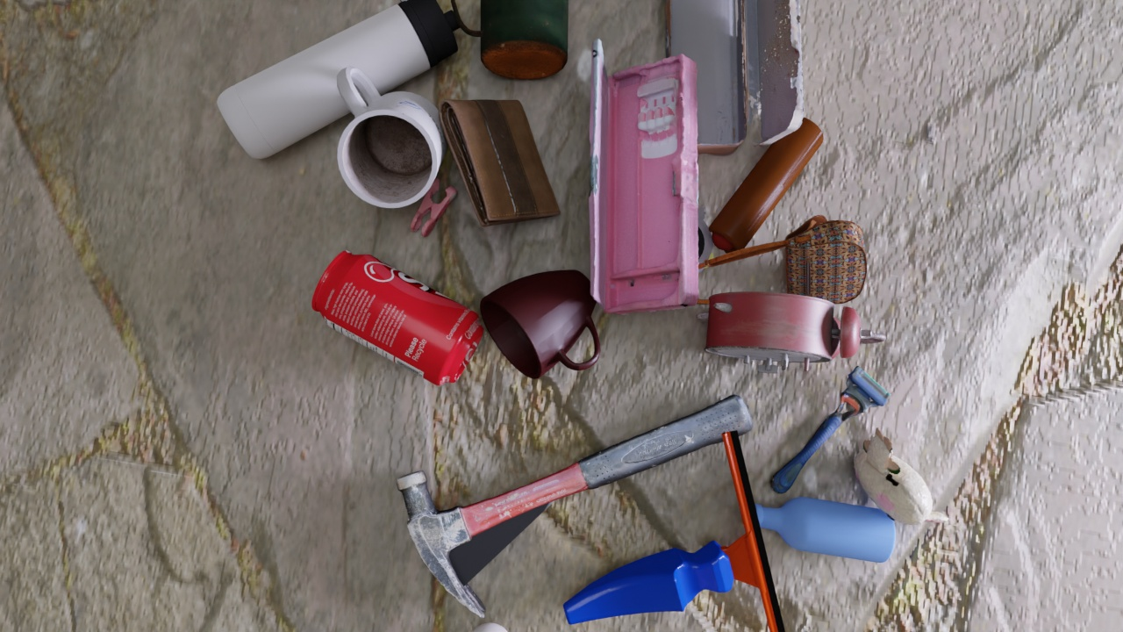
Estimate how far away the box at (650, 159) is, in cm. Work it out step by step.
Edges: (643, 65), (643, 311)
True size: about 21.8 cm
Size in the image = 311 - 65 = 246 px
Focal length: about 810 px
Distance = focal length * true size / size in the image = 810 * 21.8 / 246 = 71.8 cm
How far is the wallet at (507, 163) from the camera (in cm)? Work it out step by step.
Edges: (476, 99), (519, 221)
True size: about 11.9 cm
Size in the image = sqrt((519 - 476)^2 + (221 - 99)^2) = 129 px
Distance = focal length * true size / size in the image = 810 * 11.9 / 129 = 74.7 cm
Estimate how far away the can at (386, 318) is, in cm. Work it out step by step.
Edges: (322, 274), (472, 356)
True size: about 15.4 cm
Size in the image = sqrt((472 - 322)^2 + (356 - 274)^2) = 171 px
Distance = focal length * true size / size in the image = 810 * 15.4 / 171 = 72.9 cm
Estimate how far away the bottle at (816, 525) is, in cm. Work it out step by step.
Edges: (757, 517), (895, 538)
True size: about 12.6 cm
Size in the image = sqrt((895 - 757)^2 + (538 - 517)^2) = 140 px
Distance = focal length * true size / size in the image = 810 * 12.6 / 140 = 72.9 cm
